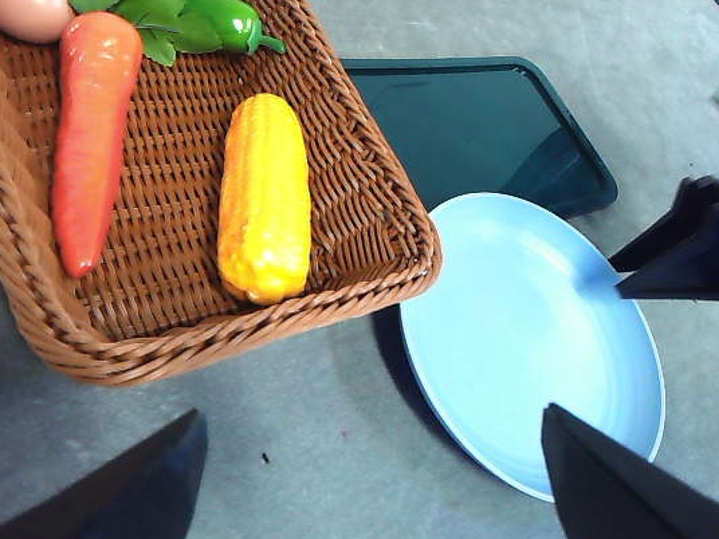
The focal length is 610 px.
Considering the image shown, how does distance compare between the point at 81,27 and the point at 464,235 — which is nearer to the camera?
the point at 81,27

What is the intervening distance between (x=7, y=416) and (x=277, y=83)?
232 mm

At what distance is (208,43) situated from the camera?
0.36 meters

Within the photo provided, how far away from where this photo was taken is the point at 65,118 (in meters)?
0.29

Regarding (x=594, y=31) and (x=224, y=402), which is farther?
(x=594, y=31)

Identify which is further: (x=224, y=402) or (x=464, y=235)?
(x=464, y=235)

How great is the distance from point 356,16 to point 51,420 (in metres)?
0.38

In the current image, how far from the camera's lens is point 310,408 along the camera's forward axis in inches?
12.25

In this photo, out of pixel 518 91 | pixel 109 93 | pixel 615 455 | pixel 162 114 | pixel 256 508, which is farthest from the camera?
pixel 518 91

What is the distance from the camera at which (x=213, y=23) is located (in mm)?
355

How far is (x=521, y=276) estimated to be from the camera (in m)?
0.42

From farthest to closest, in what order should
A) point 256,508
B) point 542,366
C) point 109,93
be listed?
point 542,366 > point 109,93 > point 256,508

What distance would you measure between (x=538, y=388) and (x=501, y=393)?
0.03 meters

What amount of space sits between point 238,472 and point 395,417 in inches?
3.54

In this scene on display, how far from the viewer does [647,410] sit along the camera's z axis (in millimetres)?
381

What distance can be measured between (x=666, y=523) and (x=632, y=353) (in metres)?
0.36

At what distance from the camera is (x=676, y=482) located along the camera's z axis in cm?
8.8

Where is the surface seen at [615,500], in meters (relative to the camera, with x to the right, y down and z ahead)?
(0.038, 0.034, 0.089)

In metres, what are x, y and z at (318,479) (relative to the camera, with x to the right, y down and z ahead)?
(-0.020, 0.102, 0.295)

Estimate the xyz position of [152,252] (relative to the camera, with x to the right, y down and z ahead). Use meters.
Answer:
(-0.102, -0.008, 0.304)

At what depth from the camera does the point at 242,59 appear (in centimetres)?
38.9

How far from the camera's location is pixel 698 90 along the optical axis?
0.72 m

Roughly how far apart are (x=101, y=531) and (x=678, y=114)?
72.0 centimetres
